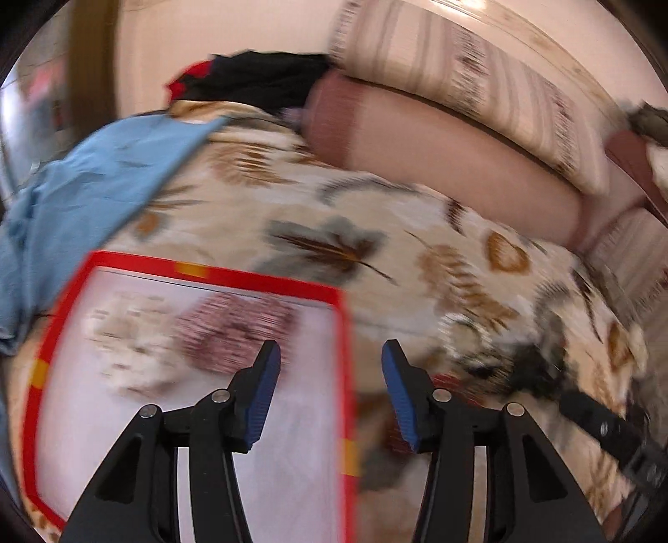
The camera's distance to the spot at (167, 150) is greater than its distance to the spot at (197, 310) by 16.5 centimetres.
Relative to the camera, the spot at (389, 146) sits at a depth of 44.5 centimetres.
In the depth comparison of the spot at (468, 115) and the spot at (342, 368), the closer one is the spot at (342, 368).
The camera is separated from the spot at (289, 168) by 40.1 centimetres.
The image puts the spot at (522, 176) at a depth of 42.0 centimetres.
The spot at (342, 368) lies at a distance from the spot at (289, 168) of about 34.6 centimetres.
